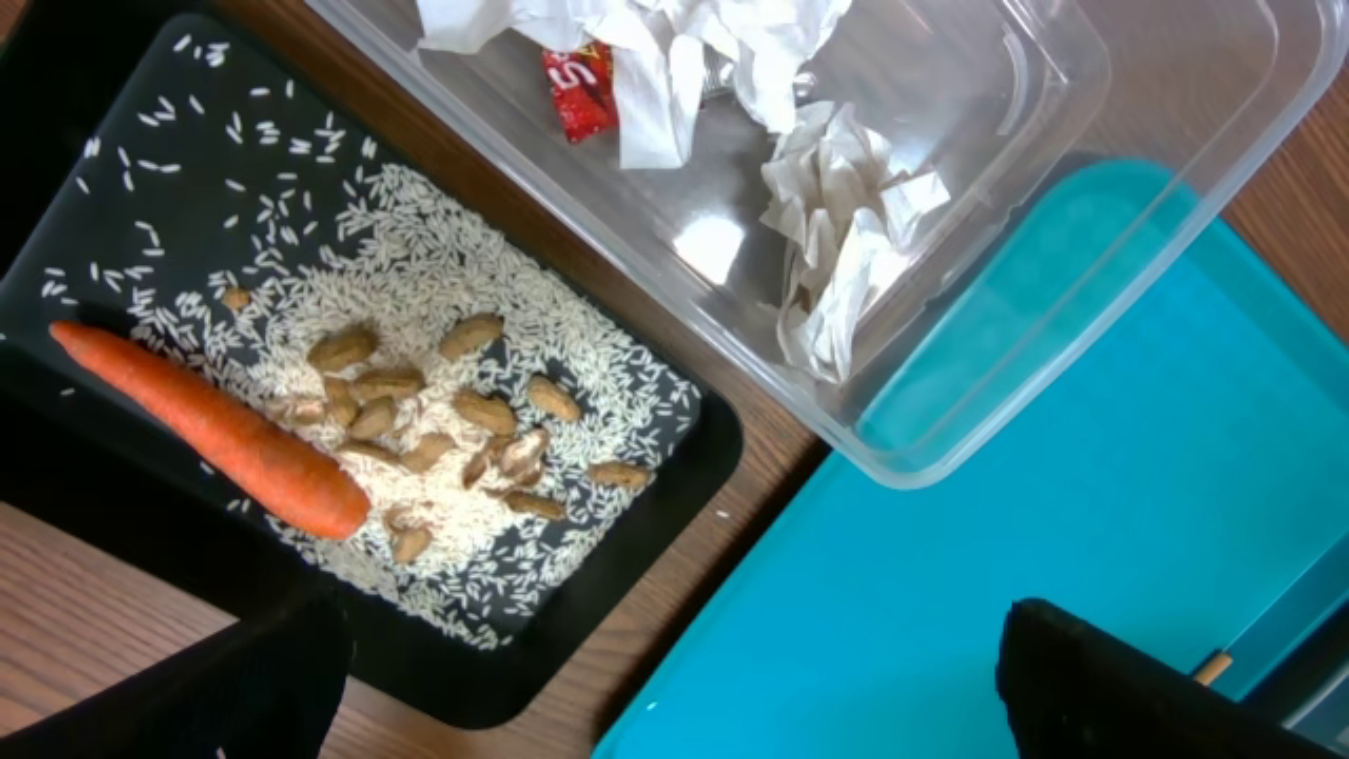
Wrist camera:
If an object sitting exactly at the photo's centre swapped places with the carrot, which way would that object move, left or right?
Left.
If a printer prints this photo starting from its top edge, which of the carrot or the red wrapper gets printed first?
The red wrapper.
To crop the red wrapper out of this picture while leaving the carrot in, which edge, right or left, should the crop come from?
Right.
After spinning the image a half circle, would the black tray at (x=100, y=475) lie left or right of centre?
Right.
